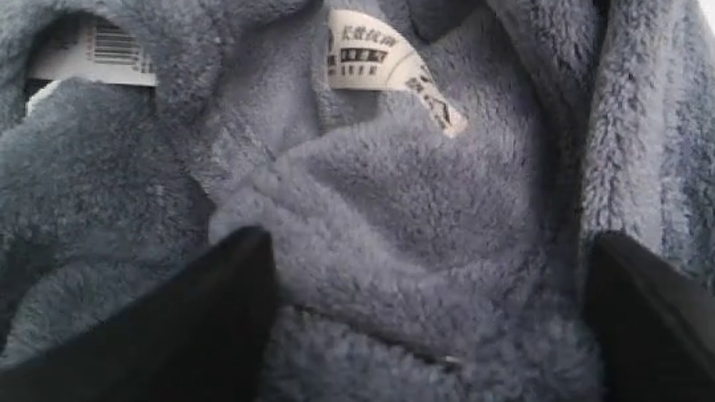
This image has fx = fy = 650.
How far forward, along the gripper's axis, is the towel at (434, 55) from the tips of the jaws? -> Roughly 2.4 inches.
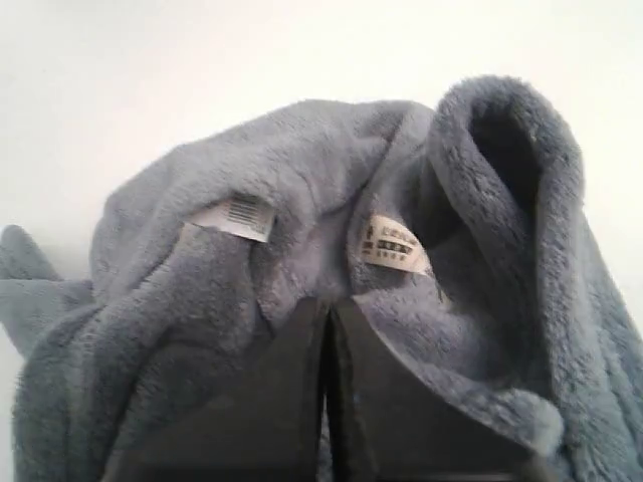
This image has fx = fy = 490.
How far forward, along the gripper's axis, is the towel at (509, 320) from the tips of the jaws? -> Roughly 2.3 inches.
